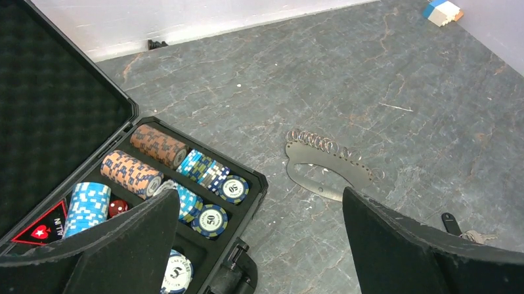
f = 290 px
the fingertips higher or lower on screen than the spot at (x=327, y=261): higher
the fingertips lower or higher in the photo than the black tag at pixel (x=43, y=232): higher
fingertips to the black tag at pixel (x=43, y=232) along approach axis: 55 millimeters
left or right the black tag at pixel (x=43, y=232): left
